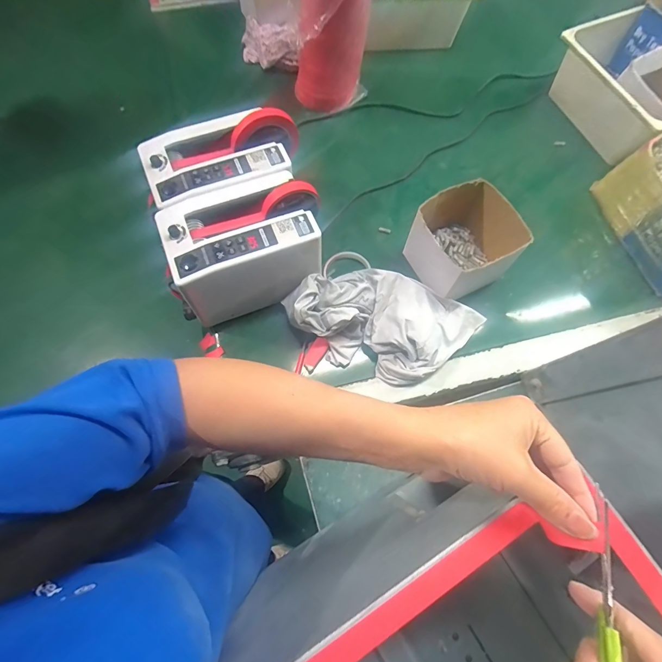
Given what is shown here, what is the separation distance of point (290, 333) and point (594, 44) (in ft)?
2.78

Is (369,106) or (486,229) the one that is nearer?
(486,229)

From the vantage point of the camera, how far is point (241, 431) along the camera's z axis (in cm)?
23.4

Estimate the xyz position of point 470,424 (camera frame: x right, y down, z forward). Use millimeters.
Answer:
(79, 53, 203)

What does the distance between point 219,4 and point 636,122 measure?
992 mm

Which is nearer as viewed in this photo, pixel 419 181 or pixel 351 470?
pixel 351 470

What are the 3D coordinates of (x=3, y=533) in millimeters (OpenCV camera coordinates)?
(-158, 98, 172)

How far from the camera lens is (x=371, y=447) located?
21.7 centimetres

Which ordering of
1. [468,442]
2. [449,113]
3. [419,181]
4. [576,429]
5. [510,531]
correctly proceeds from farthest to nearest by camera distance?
1. [449,113]
2. [419,181]
3. [576,429]
4. [510,531]
5. [468,442]

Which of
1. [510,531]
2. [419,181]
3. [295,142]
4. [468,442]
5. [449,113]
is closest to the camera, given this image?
[468,442]

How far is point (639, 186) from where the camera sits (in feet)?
1.97

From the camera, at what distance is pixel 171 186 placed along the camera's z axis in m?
0.52

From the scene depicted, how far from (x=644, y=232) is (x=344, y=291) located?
535mm

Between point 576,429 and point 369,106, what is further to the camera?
point 369,106

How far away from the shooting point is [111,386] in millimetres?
237

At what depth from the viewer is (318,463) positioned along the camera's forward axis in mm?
528

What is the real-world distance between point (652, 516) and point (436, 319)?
1.129ft

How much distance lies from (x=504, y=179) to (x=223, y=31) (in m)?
0.86

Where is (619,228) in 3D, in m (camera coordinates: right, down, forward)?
(0.532, -0.190, 0.660)

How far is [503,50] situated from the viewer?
2.709 ft

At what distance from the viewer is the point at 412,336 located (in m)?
0.53

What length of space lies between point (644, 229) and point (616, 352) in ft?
1.24

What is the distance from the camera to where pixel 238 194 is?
52.8 centimetres
